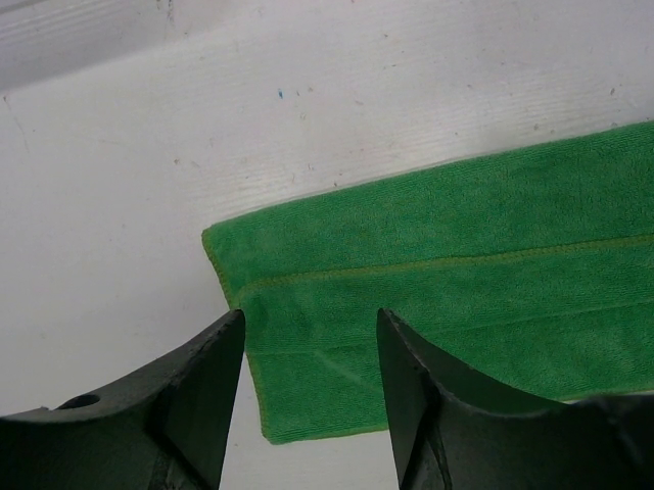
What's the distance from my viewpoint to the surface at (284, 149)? 242 millimeters
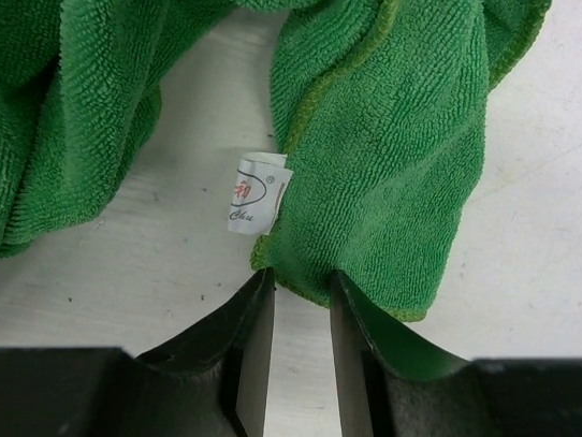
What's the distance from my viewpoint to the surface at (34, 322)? 152 millimeters
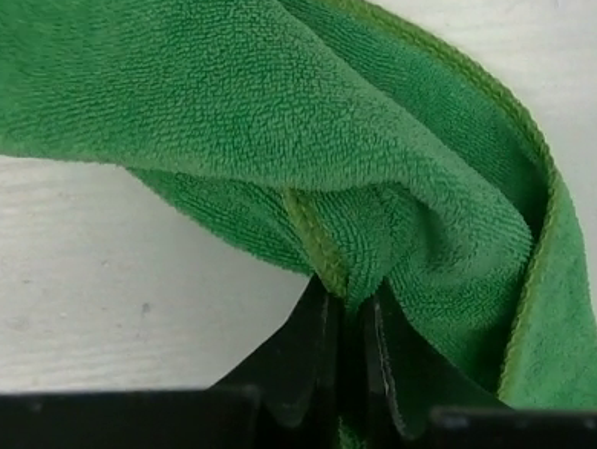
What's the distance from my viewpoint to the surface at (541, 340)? 150 millimeters
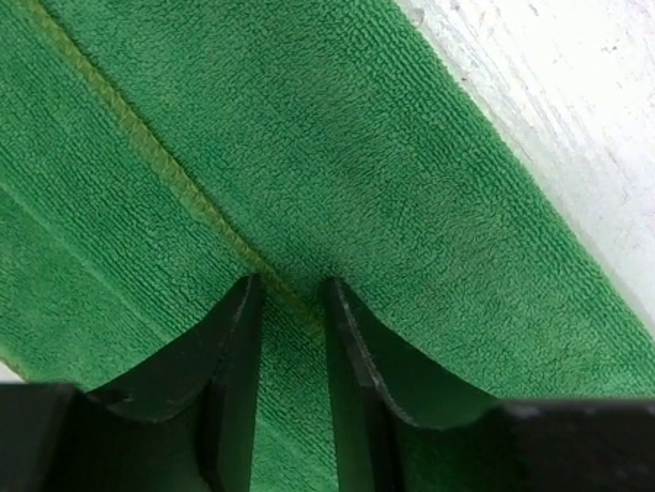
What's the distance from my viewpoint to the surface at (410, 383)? 81 millimeters
